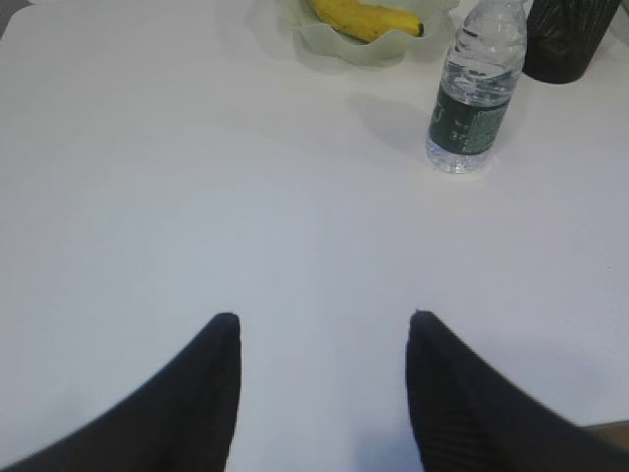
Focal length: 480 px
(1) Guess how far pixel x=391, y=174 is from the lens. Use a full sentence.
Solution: Measured from the camera, pixel x=391, y=174 is 0.454 m away.
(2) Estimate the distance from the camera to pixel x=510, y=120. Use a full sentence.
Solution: The image puts pixel x=510, y=120 at a depth of 0.497 m.
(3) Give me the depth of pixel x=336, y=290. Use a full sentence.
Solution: Looking through the camera, pixel x=336, y=290 is about 0.381 m away.
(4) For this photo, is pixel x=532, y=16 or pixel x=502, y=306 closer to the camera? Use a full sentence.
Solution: Pixel x=532, y=16 and pixel x=502, y=306 differ in depth, and the closer of them is pixel x=502, y=306.
